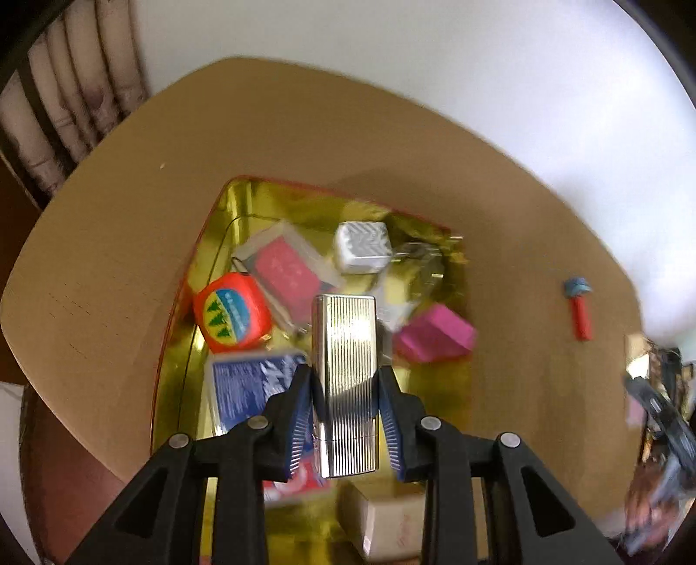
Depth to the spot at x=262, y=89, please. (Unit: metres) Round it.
0.28 metres
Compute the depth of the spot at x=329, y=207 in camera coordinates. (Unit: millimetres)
197 millimetres
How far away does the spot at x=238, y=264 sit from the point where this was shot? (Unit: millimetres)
174 millimetres
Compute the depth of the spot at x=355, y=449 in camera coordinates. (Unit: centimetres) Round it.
10 centimetres
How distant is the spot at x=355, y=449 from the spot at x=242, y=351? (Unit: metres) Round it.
0.09 metres
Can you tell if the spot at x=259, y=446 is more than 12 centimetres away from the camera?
no
